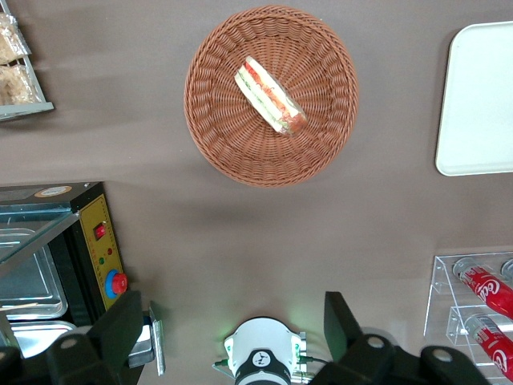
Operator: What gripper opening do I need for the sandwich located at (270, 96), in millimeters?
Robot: 52 millimeters
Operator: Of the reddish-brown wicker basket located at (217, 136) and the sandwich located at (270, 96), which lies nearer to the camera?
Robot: the sandwich
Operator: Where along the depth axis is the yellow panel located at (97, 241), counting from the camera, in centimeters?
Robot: 59.1 centimeters
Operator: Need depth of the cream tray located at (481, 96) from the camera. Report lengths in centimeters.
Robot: 56.4 centimeters
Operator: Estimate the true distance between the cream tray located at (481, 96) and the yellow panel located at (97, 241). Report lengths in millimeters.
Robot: 764 millimeters
